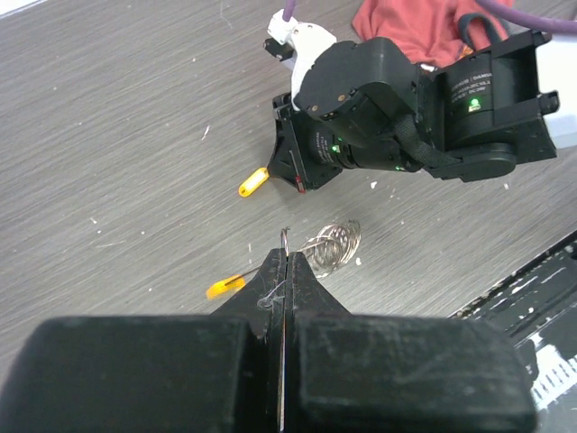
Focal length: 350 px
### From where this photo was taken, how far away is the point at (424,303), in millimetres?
433 millimetres.

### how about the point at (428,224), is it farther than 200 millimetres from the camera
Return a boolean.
True

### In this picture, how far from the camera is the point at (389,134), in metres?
0.251 metres.

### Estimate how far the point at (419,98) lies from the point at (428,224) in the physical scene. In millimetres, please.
257 millimetres.

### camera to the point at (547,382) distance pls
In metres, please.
0.410 metres.

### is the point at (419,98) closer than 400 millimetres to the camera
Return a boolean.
True

